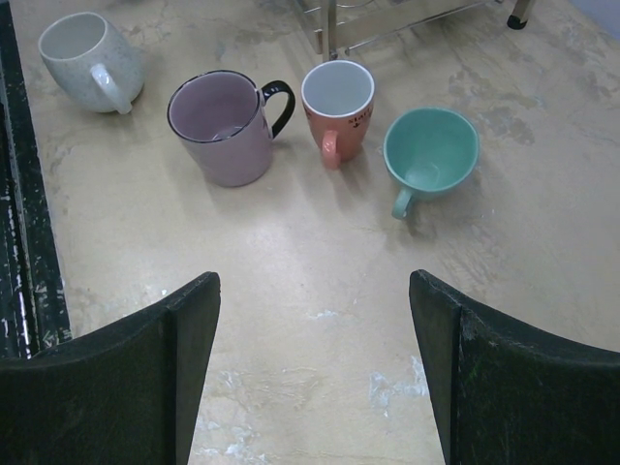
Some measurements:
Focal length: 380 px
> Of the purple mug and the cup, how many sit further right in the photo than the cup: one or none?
none
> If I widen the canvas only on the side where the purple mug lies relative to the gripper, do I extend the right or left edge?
left
